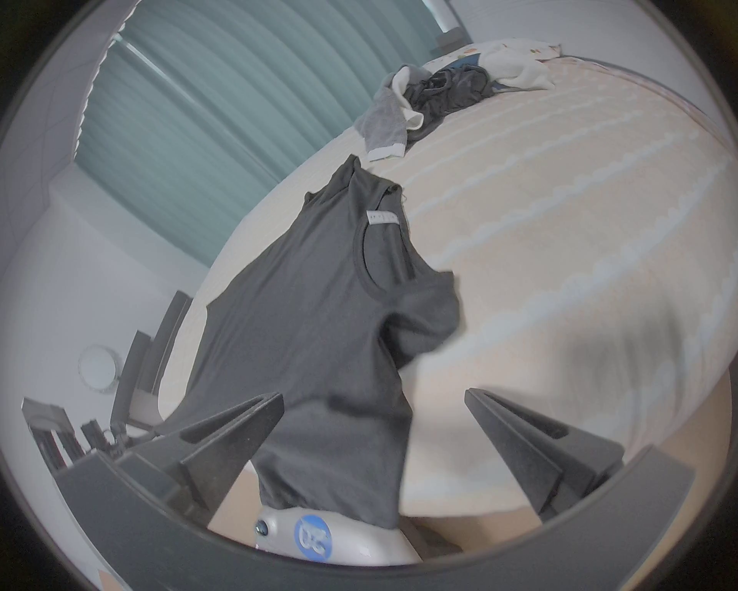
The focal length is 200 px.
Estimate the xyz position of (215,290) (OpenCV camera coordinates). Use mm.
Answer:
(-563, -20, 626)

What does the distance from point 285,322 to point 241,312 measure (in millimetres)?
166

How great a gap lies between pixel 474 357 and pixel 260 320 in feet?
0.92

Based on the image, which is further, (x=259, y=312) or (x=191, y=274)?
(x=191, y=274)

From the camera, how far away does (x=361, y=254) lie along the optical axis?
0.21m

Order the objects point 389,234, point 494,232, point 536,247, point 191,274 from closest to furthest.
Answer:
point 536,247
point 494,232
point 389,234
point 191,274

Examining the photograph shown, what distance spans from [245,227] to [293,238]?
35.91 inches

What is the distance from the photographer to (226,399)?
22.8cm

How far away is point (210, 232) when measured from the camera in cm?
181.1

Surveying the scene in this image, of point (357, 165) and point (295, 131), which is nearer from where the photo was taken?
point (357, 165)

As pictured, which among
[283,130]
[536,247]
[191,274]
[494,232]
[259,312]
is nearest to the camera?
[536,247]

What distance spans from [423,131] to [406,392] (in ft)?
1.37

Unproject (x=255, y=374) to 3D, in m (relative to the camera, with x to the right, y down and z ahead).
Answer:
(-0.140, 0.098, 0.217)

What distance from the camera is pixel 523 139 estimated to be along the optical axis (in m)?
0.17

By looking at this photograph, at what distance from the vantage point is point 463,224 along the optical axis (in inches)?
6.32

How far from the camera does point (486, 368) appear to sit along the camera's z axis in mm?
101

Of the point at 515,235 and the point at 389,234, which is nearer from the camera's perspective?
the point at 515,235

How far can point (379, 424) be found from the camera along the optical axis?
0.373 ft

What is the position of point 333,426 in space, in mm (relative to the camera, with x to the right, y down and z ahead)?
(-26, 96, 130)

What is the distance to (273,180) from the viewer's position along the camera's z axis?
147.7cm

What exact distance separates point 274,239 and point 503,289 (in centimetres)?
48.9

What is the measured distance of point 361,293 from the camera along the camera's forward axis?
7.23 inches

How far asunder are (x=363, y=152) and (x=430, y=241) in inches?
16.69
